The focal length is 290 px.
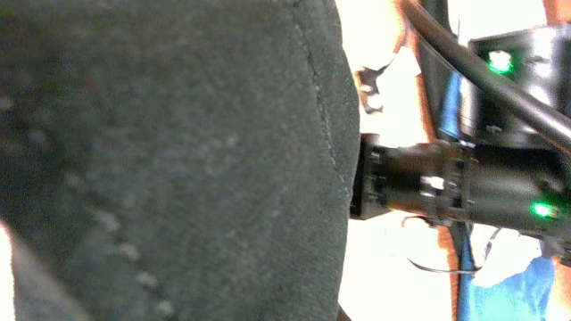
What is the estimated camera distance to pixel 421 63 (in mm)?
407

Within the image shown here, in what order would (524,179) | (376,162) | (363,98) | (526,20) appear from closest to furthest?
(524,179) < (376,162) < (363,98) < (526,20)

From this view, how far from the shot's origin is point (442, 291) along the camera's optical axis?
430 millimetres

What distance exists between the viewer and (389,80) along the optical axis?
380 millimetres

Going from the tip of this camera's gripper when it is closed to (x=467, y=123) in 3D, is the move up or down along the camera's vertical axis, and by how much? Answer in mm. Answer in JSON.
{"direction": "up", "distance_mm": 55}

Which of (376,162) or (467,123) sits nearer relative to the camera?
(467,123)

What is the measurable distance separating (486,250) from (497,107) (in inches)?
15.34

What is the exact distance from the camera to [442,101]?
425 millimetres

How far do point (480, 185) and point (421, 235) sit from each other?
266mm

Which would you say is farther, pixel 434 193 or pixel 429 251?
pixel 429 251

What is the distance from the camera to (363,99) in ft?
1.180

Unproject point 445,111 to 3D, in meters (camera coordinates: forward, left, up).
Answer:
(0.420, -0.233, 0.072)

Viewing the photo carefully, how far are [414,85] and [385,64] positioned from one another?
0.193ft

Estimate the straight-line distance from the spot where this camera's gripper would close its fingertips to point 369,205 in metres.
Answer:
0.138

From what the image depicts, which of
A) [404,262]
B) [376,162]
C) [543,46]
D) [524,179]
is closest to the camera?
[543,46]

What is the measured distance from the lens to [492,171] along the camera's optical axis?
6.55 inches

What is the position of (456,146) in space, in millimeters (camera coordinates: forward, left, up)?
(185, -110, 9)

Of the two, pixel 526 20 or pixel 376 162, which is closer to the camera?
pixel 376 162

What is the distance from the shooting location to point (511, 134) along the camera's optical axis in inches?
5.95

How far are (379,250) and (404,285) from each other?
7.3 cm

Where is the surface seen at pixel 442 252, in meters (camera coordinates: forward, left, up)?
(0.431, -0.236, -0.138)

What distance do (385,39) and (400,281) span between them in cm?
32.3

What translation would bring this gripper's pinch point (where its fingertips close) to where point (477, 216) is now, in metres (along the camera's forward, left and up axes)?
(0.081, -0.119, 0.000)

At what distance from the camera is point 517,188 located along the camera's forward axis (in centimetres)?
15.9

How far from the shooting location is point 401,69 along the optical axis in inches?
15.38

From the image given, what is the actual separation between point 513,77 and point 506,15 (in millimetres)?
509
